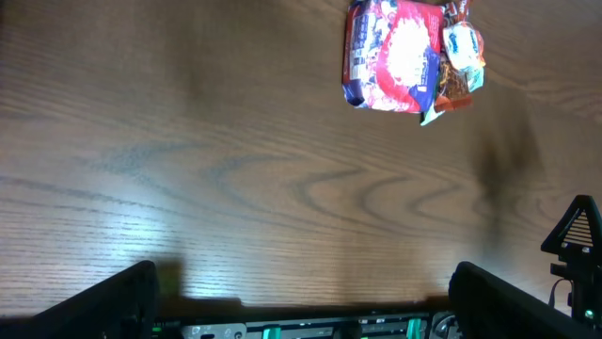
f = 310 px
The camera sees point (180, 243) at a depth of 353 millimetres.
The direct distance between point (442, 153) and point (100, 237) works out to 477 millimetres.
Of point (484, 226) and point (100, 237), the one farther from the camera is point (484, 226).
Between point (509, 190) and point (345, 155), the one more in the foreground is point (345, 155).
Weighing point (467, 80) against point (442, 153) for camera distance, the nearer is point (467, 80).
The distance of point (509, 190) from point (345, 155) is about 351 millimetres.
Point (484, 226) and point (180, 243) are 503 millimetres apart.
